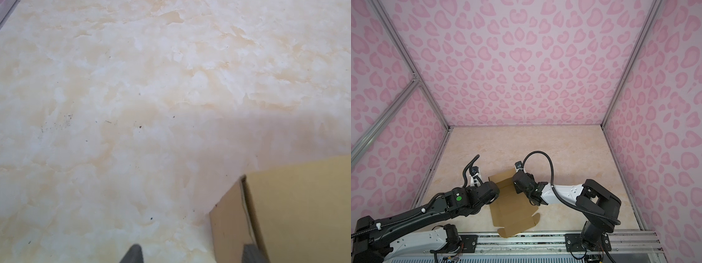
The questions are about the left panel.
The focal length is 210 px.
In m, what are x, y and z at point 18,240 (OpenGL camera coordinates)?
(-0.171, -0.113, -0.243)

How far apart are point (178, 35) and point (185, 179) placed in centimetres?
22.2

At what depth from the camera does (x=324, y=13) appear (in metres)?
0.35

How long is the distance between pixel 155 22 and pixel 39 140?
0.24 m

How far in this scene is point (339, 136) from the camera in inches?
10.56

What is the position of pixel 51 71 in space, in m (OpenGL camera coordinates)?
(-0.181, 0.082, -0.329)

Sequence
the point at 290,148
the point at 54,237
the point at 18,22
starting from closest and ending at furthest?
the point at 54,237, the point at 290,148, the point at 18,22

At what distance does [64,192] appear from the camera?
0.852ft

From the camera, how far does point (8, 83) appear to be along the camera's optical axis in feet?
1.07

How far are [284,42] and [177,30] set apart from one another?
0.18m

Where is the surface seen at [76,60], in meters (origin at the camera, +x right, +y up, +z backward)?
(-0.148, 0.100, -0.336)

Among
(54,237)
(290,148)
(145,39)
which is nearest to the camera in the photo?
(54,237)

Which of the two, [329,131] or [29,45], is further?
[29,45]

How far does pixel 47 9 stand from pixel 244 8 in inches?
13.37

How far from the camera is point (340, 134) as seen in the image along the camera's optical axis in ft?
0.88

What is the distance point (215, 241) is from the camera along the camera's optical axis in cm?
21.6

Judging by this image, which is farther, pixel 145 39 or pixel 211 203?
pixel 145 39

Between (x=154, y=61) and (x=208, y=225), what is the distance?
234 millimetres

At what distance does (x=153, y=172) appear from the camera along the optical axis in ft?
0.86

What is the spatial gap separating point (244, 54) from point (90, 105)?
24.3 centimetres

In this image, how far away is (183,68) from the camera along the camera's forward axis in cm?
32.2

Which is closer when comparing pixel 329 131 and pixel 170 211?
pixel 170 211

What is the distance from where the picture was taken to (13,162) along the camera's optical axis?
10.93 inches
